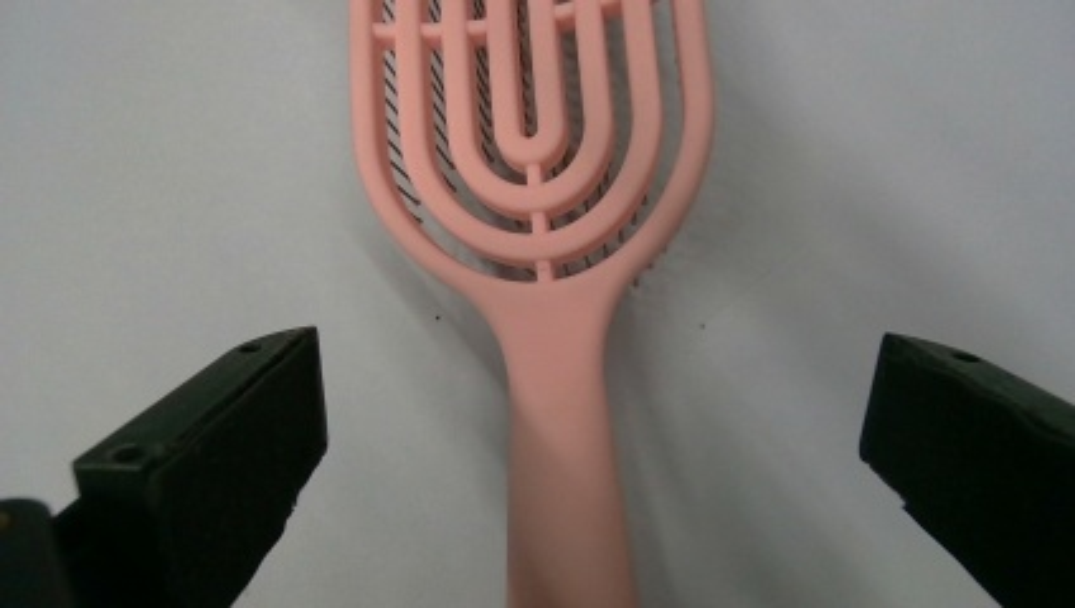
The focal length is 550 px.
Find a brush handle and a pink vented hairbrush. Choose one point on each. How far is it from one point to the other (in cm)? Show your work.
Brush handle: pixel (569, 545), depth ~ 9.9 cm
Pink vented hairbrush: pixel (571, 226), depth ~ 10.8 cm
Difference across the image ~ 5.9 cm
Depth difference = 10.8 - 9.9 = 0.9 cm
Distance = sqrt(difference across the image**2 + depth difference**2) = sqrt(5.9**2 + 0.9**2) = 6.0 cm
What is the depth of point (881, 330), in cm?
12.9
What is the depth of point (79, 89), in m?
0.159
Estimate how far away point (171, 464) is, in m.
0.056
